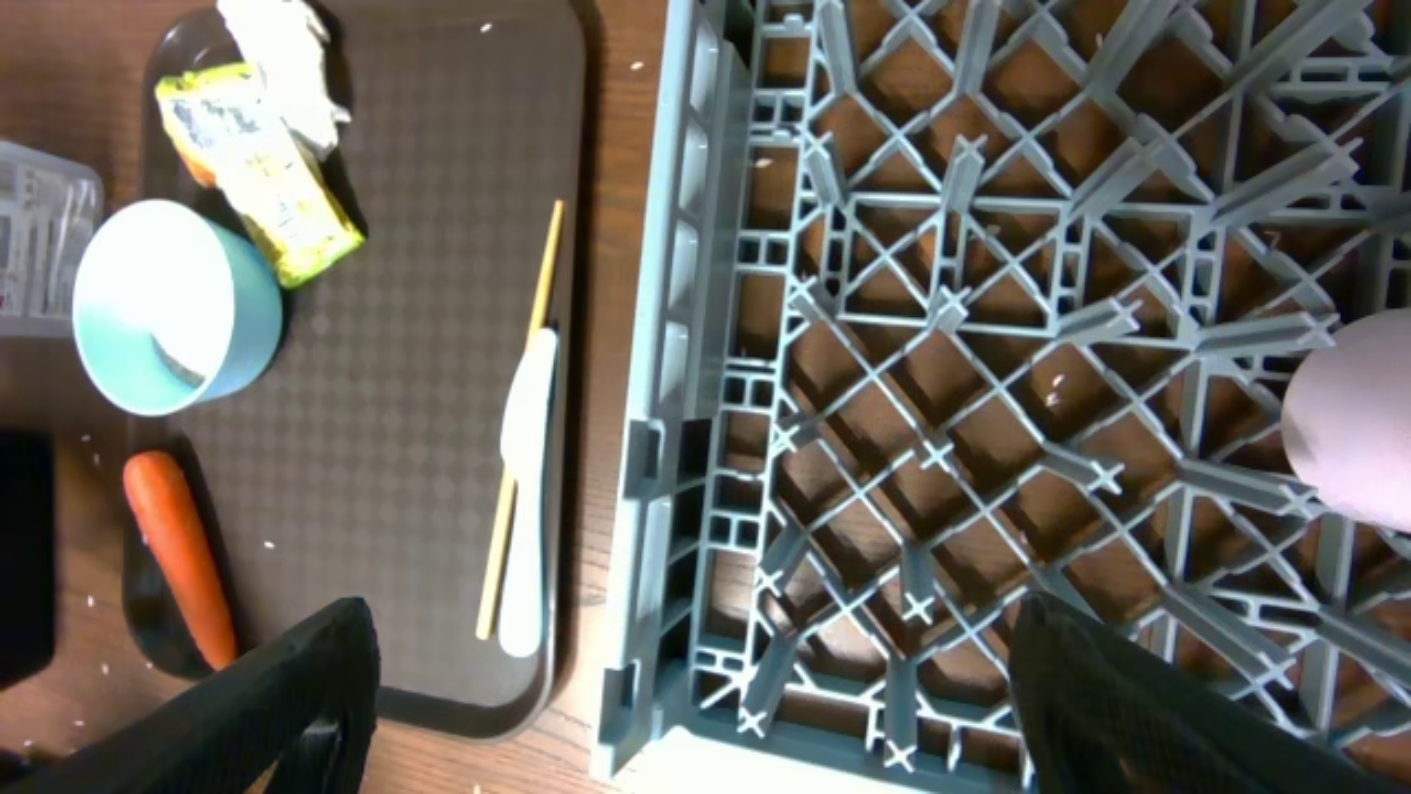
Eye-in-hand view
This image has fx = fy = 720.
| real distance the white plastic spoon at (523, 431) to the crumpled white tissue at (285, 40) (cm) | 26.1 |
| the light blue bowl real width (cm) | 12.0 |
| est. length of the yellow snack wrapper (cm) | 13.0 |
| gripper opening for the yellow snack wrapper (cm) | 5.0 |
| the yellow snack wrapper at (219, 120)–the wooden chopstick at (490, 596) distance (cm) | 30.6 |
